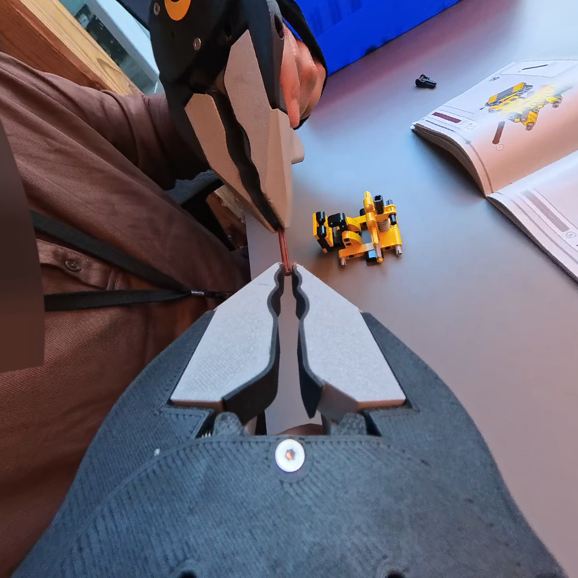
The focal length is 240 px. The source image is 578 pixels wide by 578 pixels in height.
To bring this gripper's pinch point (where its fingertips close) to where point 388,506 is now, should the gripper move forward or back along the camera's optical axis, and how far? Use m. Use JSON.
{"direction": "back", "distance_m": 0.110}

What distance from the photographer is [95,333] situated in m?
0.211

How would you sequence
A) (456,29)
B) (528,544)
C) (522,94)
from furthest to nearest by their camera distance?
1. (456,29)
2. (522,94)
3. (528,544)

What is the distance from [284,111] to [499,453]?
0.234 m

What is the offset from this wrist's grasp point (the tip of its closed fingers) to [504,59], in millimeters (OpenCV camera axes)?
(211, -210, 84)

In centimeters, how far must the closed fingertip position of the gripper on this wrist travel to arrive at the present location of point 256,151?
7.1

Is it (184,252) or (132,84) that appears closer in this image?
(184,252)

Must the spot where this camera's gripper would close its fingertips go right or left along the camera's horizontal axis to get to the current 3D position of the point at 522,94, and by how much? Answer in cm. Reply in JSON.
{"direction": "right", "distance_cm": 18.4}

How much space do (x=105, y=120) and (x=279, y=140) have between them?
317 mm

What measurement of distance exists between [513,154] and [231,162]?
212 millimetres

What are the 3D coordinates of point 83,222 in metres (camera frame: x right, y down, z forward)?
(-0.198, -0.064, 0.233)

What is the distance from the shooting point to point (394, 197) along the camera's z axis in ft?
0.775

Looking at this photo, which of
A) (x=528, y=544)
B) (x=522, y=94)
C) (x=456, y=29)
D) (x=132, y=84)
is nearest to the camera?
(x=528, y=544)

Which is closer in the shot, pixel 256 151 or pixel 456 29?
pixel 256 151

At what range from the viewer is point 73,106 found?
28.7cm

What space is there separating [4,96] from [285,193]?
0.969ft

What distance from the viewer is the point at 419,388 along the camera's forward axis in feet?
0.222

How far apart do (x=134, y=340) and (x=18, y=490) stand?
11.7cm

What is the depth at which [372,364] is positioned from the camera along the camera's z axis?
7.5 centimetres

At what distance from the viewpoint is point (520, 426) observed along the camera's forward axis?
5.59 inches

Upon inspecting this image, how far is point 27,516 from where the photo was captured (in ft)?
0.552

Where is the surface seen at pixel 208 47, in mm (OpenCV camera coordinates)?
(-46, -139, 140)

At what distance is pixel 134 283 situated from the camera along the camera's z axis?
25.7 centimetres

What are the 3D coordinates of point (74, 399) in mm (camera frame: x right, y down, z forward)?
(-169, 87, 191)

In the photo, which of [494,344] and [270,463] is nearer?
[270,463]

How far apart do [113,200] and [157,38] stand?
0.550 feet

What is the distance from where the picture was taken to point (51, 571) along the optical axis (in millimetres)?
38
